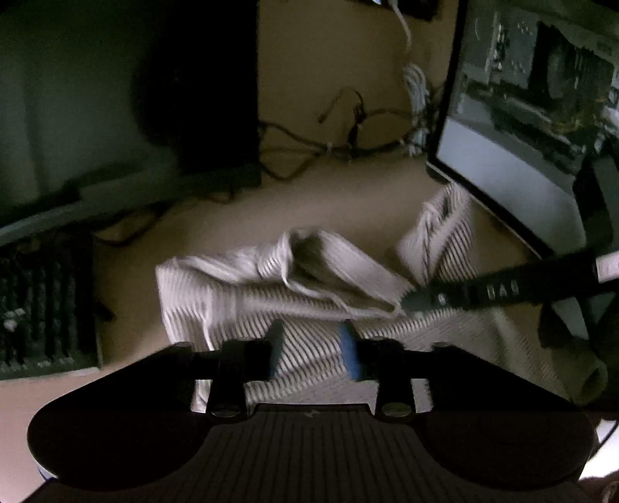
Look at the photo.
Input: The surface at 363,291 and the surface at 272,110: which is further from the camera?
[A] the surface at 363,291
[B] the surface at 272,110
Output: [B] the surface at 272,110
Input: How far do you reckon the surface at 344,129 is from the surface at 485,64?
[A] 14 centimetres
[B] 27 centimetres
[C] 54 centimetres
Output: [B] 27 centimetres
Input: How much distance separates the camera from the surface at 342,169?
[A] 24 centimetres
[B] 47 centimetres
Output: [B] 47 centimetres
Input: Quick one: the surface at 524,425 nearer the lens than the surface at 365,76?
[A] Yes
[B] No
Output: [A] Yes
